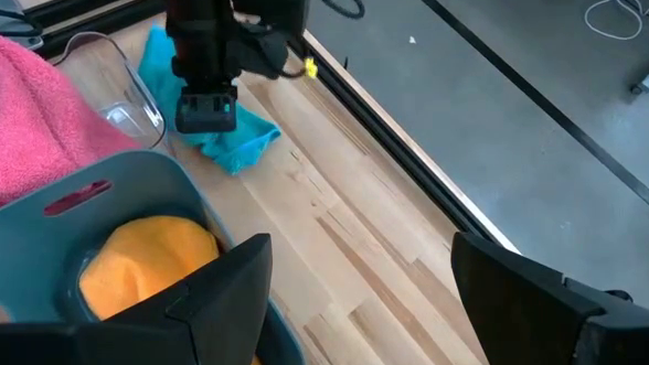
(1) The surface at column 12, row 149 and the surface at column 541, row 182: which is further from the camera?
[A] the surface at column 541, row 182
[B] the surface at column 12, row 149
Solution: [A]
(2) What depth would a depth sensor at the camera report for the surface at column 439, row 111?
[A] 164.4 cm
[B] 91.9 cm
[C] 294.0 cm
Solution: [A]
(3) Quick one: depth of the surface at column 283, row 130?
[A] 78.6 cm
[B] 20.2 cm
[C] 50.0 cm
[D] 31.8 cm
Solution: [C]
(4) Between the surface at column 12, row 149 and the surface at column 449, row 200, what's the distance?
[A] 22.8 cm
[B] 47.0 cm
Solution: [B]
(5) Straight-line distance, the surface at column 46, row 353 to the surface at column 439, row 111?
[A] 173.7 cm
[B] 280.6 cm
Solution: [A]
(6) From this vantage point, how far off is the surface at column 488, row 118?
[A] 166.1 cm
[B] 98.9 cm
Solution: [A]
